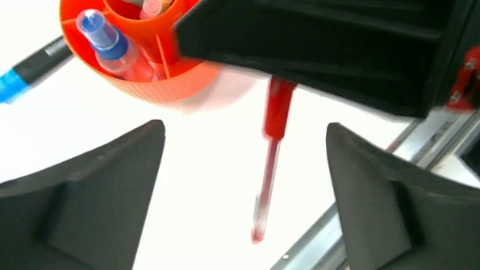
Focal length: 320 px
how far ahead along the gripper direction is the blue pen at [27, 73]
A rough figure will do. Write numbers in words.

fourteen centimetres

For alignment with the blue pen at [27, 73], would you move the gripper left or right?

left

